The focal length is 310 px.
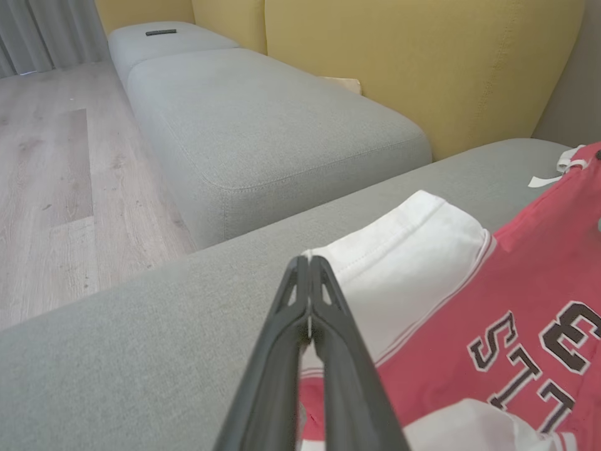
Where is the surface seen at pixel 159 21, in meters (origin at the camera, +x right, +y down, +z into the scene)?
(-0.950, -1.374, 2.084)

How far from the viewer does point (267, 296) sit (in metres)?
0.297

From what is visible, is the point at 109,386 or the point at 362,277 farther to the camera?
the point at 109,386

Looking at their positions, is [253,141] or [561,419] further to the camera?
[253,141]

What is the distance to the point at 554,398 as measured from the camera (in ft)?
0.690

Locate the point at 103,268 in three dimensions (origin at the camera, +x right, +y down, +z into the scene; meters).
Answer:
(-0.548, 0.119, 0.847)

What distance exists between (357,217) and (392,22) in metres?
0.656

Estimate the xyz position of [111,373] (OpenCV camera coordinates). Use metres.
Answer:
(-0.156, 0.121, 0.245)

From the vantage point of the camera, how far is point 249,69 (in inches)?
40.03

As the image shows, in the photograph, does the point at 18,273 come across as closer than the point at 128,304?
No

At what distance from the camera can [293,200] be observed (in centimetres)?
57.2

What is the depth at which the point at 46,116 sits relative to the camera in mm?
1797

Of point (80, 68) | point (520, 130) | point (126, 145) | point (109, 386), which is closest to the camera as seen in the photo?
point (109, 386)

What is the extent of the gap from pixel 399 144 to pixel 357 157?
0.391 ft

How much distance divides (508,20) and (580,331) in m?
0.606

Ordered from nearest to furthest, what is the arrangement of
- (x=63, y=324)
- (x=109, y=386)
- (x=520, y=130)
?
(x=109, y=386)
(x=63, y=324)
(x=520, y=130)

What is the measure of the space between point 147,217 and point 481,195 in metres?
0.973

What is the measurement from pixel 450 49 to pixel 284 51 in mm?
830

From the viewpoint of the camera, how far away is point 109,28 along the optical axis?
7.105 feet

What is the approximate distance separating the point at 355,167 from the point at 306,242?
31.5cm

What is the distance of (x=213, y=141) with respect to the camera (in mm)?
637

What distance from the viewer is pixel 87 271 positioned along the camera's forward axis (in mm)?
841

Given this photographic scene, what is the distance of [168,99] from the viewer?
0.856 metres
